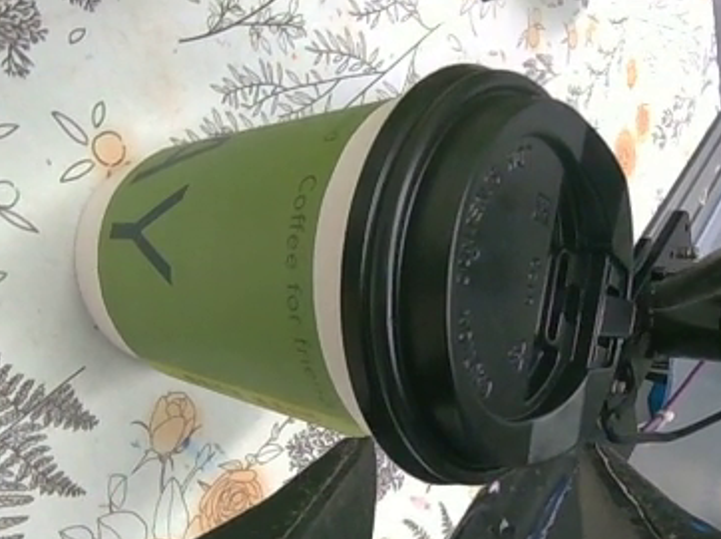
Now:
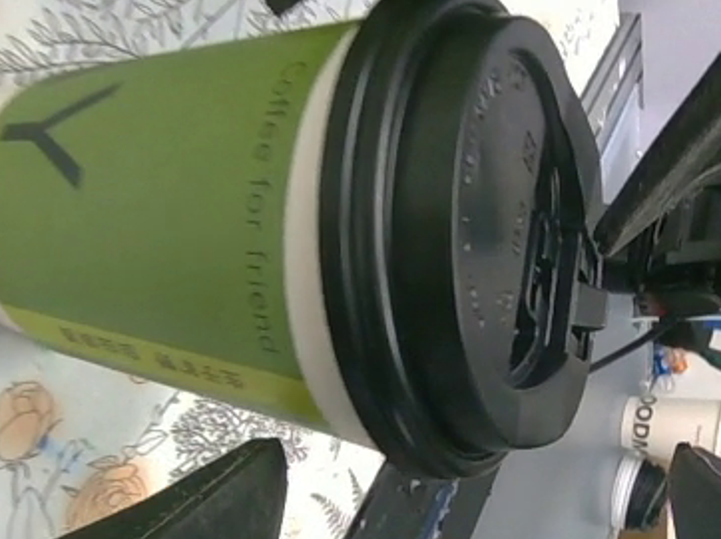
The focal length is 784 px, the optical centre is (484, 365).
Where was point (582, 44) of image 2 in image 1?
[682, 128]
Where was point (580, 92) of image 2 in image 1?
[679, 172]
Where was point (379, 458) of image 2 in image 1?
[467, 495]
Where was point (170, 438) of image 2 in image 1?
[285, 453]
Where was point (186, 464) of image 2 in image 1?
[297, 477]
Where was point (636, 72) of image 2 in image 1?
out of view
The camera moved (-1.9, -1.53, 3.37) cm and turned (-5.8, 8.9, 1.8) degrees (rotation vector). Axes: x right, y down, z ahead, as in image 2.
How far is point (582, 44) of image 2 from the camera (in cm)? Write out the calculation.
Match in image 1: (682, 128)
Lens distortion: small
Without the rotation = (682, 128) rotated by (5.8, -8.9, -1.8) degrees = (552, 41)
Disparity in x = 552 - 582 = -30 px
Pixels from centre = 552 - 484 = 68 px
Depth = (focal length * move right - pixels from centre * move ahead) / disparity = (784 * (-1.9) - 68 * 3.37) / (-30) = (-1489.6 - 229.16) / (-30) = -1718.76 / (-30) = 57.3 cm
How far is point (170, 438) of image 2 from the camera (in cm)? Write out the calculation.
Match in image 1: (285, 453)
Lens distortion: small
Without the rotation = (285, 453) rotated by (5.8, -8.9, -1.8) degrees = (153, 384)
Disparity in y = 384 - 438 = -54 px
Pixels from centre = 384 - 365 = 19 px
Depth = (focal length * move down - pixels from centre * move ahead) / disparity = (784 * (-1.53) - 19 * 3.37) / (-54) = (-1199.52 - 64.03) / (-54) = -1263.55 / (-54) = 23.4 cm
